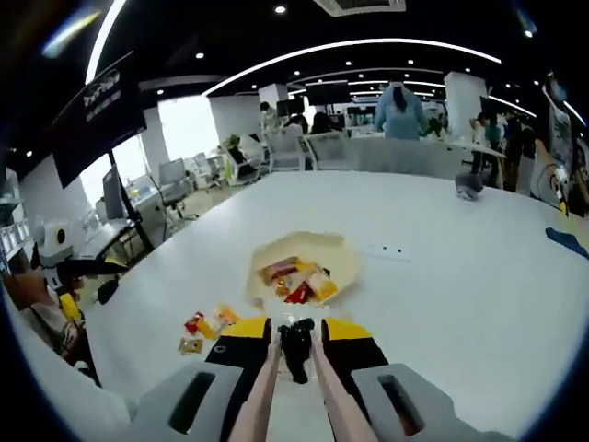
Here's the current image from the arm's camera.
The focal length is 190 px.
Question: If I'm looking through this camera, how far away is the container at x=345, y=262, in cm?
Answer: 35.5

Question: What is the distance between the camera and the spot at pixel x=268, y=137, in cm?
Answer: 216.9

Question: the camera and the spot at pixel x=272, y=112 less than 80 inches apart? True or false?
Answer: False

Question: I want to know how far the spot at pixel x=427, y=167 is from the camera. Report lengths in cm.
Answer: 82.5

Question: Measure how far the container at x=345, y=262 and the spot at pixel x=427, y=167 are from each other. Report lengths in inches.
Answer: 33.4

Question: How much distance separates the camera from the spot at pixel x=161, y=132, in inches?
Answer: 139.0

